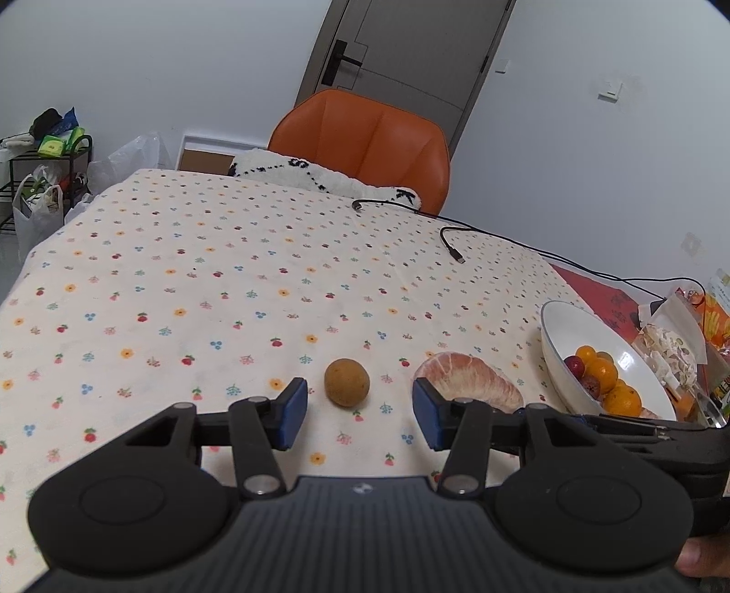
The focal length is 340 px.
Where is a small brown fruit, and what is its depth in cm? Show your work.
Location: (347, 382)
Edge pixels: (347, 358), (347, 408)
Apparent size = 408 - 358 = 50 px
Real size ≈ 2.7 cm
Distance = focal length · real size / apparent size = 340 · 2.7 / 50 = 18.4 cm
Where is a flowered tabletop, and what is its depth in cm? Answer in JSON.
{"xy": [205, 274], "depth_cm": 23.2}
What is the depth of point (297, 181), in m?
0.722
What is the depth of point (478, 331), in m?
0.293
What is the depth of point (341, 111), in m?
0.788
